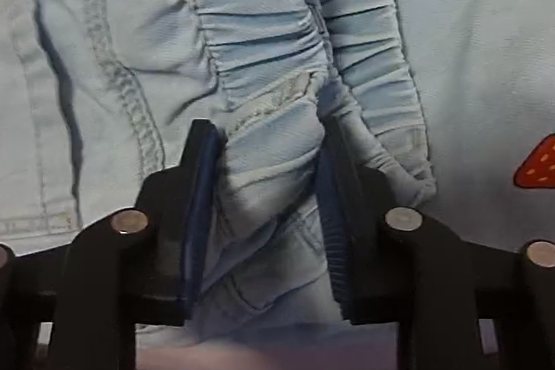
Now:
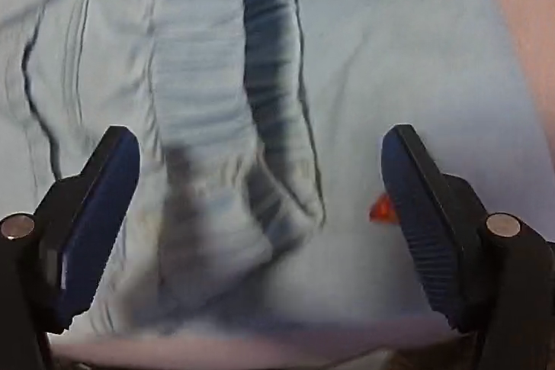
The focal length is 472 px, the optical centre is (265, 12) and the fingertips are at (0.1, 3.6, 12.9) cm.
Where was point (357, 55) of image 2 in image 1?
out of view
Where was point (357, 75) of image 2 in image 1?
[486, 21]
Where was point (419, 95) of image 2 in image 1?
out of view
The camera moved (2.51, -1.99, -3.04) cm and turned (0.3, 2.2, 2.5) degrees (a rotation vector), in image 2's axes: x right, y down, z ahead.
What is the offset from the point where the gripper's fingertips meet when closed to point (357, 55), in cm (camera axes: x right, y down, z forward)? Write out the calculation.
In image 1: out of view, so can't triangulate
Depth ≈ 15.7 cm
Right of the camera = (x − centre x) × depth / focal length = (357 − 265) × 15.7 / 472 = 3.1 cm
Down from the camera = (y − centre y) × depth / focal length = (55 − 12) × 15.7 / 472 = 1.4 cm
Offset = (right, down, depth) − fingertips = (3.1, 1.4, 15.7) − (0.1, 3.6, 12.9) = (3.0, -2.2, 2.8) cm
Between the fingers? no
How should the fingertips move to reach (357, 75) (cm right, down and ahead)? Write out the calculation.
In image 1: (486, 21)
Lens distortion: too large to triangulate
Depth ≈ 15.4 cm
Right of the camera = (x − centre x) × depth / focal length = (357 − 265) × 15.4 / 472 = 3.0 cm
Down from the camera = (y − centre y) × depth / focal length = (75 − 12) × 15.4 / 472 = 2.1 cm
Offset = (right, down, depth) − fingertips = (3.0, 2.1, 15.4) − (0.1, 3.6, 12.9) = (2.9, -1.5, 2.5) cm
Between the fingers? no
